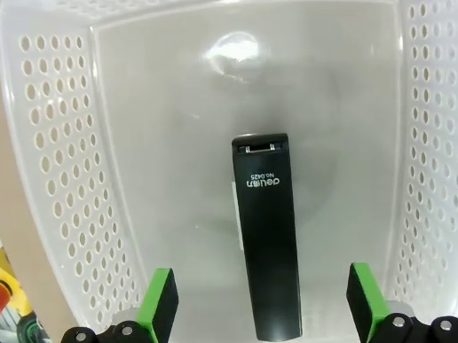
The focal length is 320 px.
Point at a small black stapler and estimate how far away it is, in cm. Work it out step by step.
Pixel: (268, 232)
Edge pixels: (241, 240), (295, 236)
Apparent span = √((295 - 241)² + (240 - 236)²) = 54 px
Physical span ≈ 2.8 cm
Distance from the camera = focal length · physical span / apparent span = 320 · 2.8 / 54 = 16.6 cm
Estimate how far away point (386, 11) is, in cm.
16.1
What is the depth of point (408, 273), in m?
0.20
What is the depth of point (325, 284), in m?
0.23
